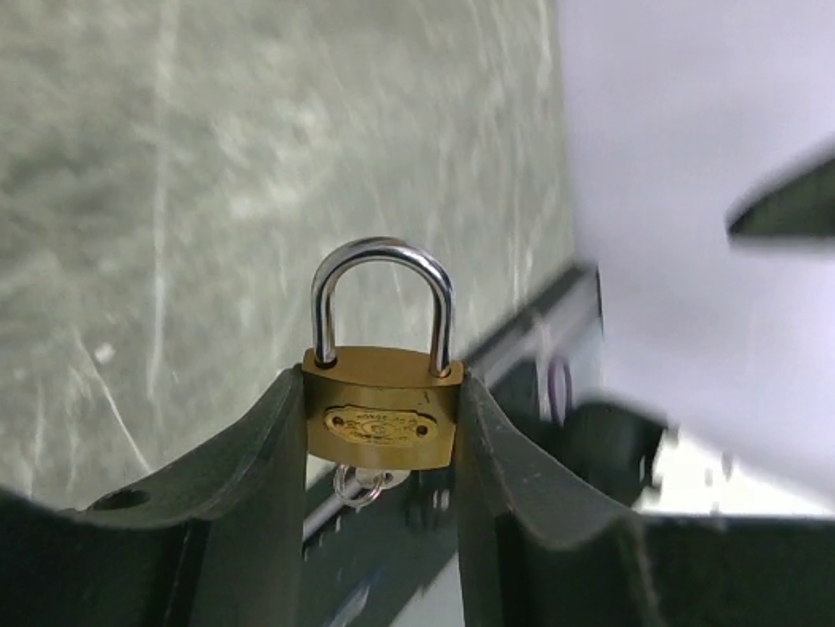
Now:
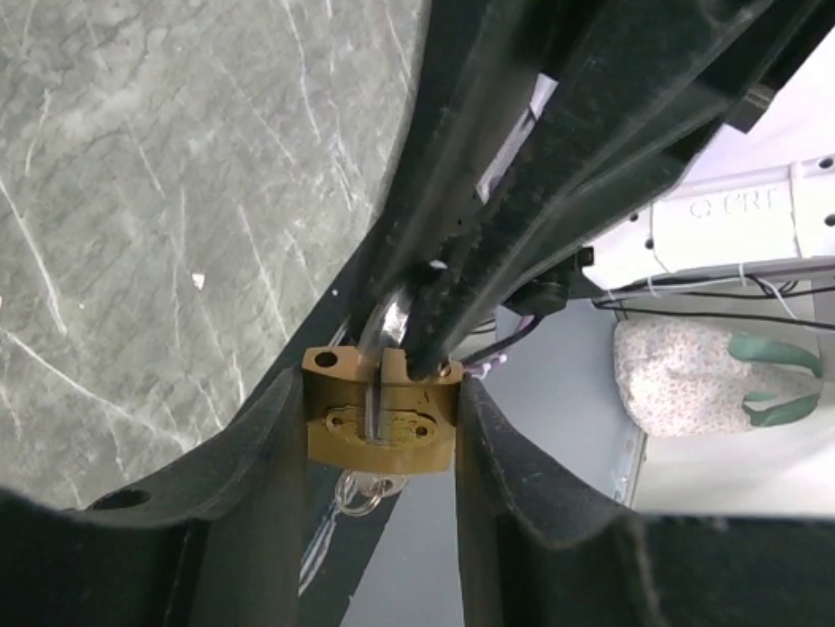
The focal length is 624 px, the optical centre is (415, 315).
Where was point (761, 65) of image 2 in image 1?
moved
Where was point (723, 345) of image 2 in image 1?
hidden
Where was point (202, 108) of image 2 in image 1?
[345, 223]
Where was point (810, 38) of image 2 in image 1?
moved
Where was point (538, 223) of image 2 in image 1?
moved
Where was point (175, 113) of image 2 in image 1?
[322, 221]
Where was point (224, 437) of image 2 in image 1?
on the gripper
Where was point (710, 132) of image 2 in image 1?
moved
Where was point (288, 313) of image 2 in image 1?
hidden
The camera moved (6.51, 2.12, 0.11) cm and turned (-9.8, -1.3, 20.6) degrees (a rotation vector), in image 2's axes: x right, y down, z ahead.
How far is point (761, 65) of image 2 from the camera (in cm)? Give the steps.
Same point in image 1: it moved, so can't triangulate
Depth by eye: about 10.7 cm
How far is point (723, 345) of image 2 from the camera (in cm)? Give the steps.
Same point in image 1: hidden, so can't triangulate
Depth by eye: about 78.7 cm
